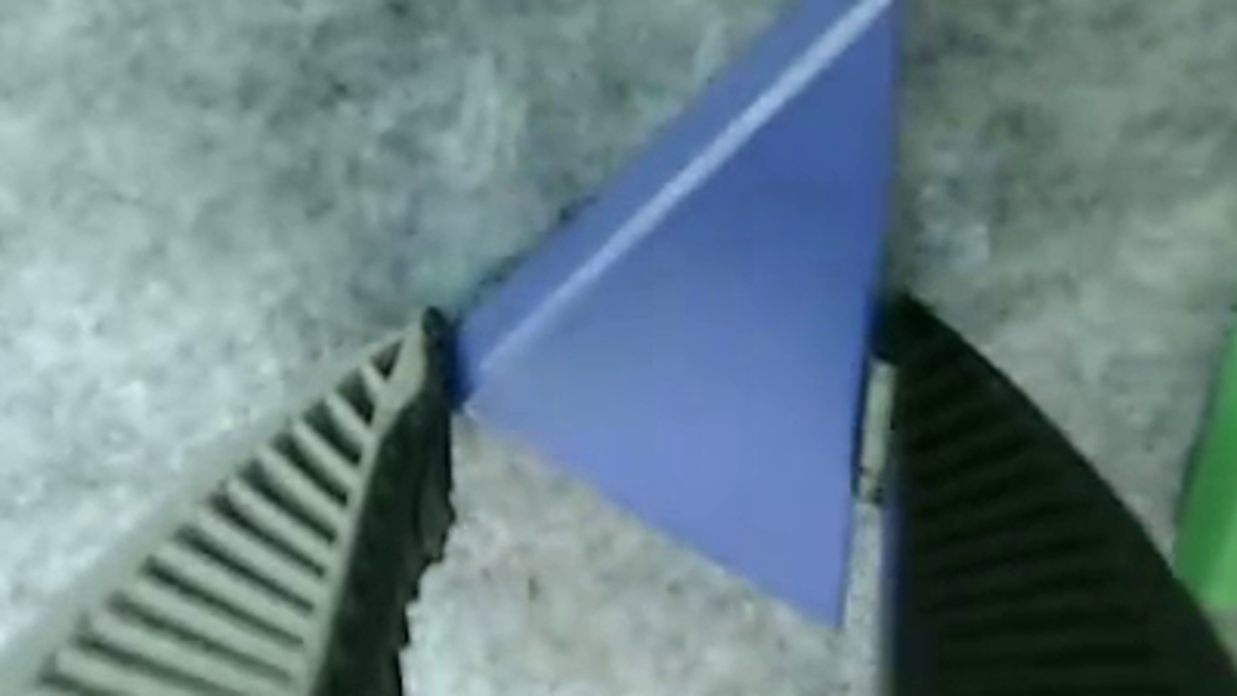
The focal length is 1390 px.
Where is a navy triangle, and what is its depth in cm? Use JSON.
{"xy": [709, 323], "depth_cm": 11.1}
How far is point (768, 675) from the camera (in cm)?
14.2
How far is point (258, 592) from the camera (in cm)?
9.1
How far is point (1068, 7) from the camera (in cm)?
10.5
